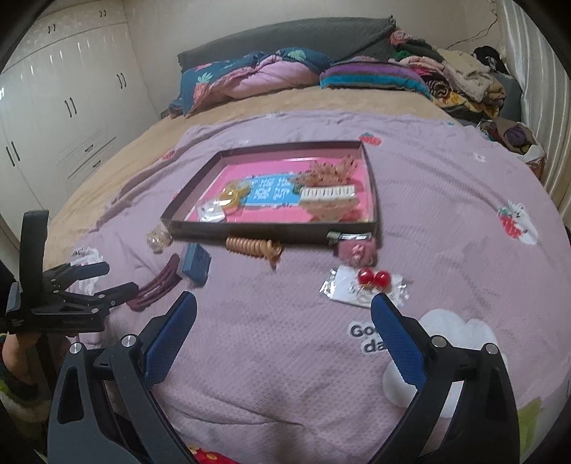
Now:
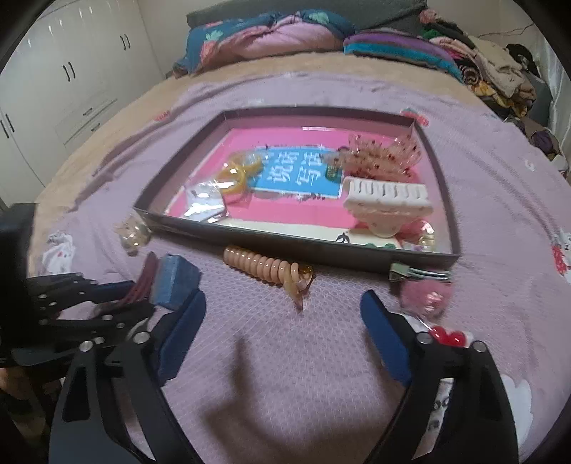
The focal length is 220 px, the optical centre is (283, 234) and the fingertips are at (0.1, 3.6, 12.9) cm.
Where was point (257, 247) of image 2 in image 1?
[247, 235]
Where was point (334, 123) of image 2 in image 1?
[302, 154]
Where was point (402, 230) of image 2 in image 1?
[344, 218]
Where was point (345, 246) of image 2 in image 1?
[299, 225]
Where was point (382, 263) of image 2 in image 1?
[324, 234]
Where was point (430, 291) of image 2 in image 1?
[354, 245]
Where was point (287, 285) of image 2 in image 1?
[265, 252]
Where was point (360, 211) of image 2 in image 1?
[310, 208]
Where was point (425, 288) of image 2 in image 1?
[351, 244]
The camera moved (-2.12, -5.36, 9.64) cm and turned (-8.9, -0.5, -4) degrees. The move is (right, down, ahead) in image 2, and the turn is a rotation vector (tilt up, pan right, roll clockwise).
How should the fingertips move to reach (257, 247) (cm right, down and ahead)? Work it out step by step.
Same point in image 1: (247, 235)
Lens distortion: small
With the camera's turn undone = (247, 235) rotated by (8.9, 0.5, 4) degrees = (250, 198)
Parallax in y = 198 - 247 = -49 px
Pixels from centre = 198 - 234 = -36 px
Depth = (focal length * move down - pixels from centre * move ahead) / parallax = (220 * (-5.36) - (-36) * 9.64) / (-49) = (-1179.2 - (-347.04)) / (-49) = -832.16 / (-49) = 17.0 cm
Right of the camera = (x - centre x) * depth / focal length = (257 - 283) * 17.0 / 220 = -2.0 cm
Down from the camera = (y - centre y) * depth / focal length = (247 - 234) * 17.0 / 220 = 1.0 cm
From the fingertips = (right, down, depth) - fingertips = (-2.0, 1.0, 17.0) - (0.1, 3.6, 12.9) = (-2.1, -2.6, 4.1) cm
Between the fingers? no
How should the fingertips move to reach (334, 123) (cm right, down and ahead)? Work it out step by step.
Same point in image 1: (302, 154)
Lens distortion: too large to triangulate
Depth by eye ≈ 28.2 cm
Right of the camera ≈ 7.4 cm
Down from the camera ≈ -16.0 cm
From the fingertips = (right, down, depth) - fingertips = (7.4, -16.0, 28.2) - (0.1, 3.6, 12.9) = (7.3, -19.6, 15.3) cm
Between the fingers? no
